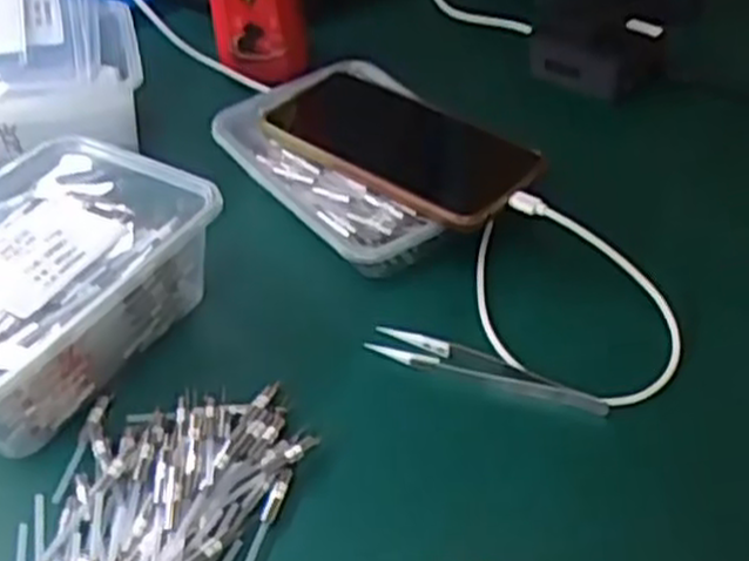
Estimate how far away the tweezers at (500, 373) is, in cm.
44.5
